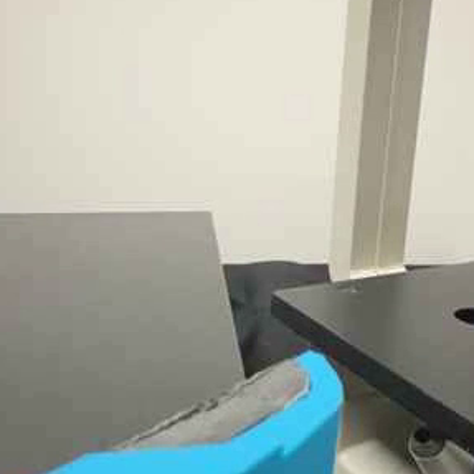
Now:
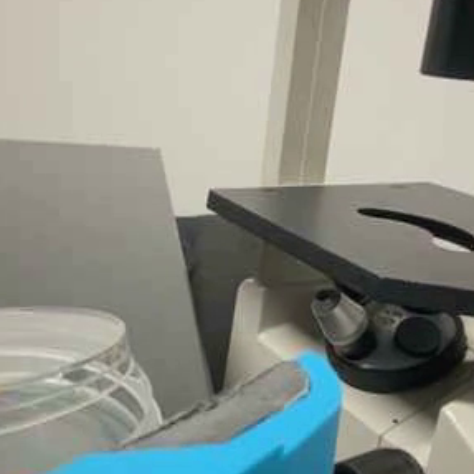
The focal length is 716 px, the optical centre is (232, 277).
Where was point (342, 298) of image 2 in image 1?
[450, 443]
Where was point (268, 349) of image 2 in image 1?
[349, 472]
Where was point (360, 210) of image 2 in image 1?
[458, 313]
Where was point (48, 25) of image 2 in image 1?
[91, 76]
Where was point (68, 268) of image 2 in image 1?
[109, 421]
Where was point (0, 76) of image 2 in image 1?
[45, 131]
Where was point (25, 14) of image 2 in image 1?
[67, 66]
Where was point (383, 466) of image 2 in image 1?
out of view
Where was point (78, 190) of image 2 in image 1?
[123, 285]
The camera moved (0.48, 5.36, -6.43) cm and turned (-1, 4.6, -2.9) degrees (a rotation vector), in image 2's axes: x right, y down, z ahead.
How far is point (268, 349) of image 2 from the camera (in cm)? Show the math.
In image 1: (349, 472)
Lens distortion: small
With the camera's turn undone = (349, 472) rotated by (1, -4.6, 2.9) degrees = (281, 461)
Shift in y = 461 - 349 = 112 px
Pixels from centre = 461 - 277 = 184 px
Depth = (focal length * move down - pixels from centre * move ahead) / shift = (716 * 5.36 - 184 * (-6.43)) / 112 = (3837.76 - (-1183.12)) / 112 = 5020.88 / 112 = 44.8 cm
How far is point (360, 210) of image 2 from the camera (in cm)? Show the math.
In image 1: (458, 313)
Lens distortion: small
With the camera's turn undone = (458, 313) rotated by (1, -4.6, 2.9) degrees = (394, 310)
Shift in y = 310 - 210 = 100 px
Pixels from centre = 310 - 277 = 33 px
Depth = (focal length * move down - pixels from centre * move ahead) / shift = (716 * 5.36 - 33 * (-6.43)) / 100 = (3837.76 - (-212.19)) / 100 = 4049.95 / 100 = 40.5 cm
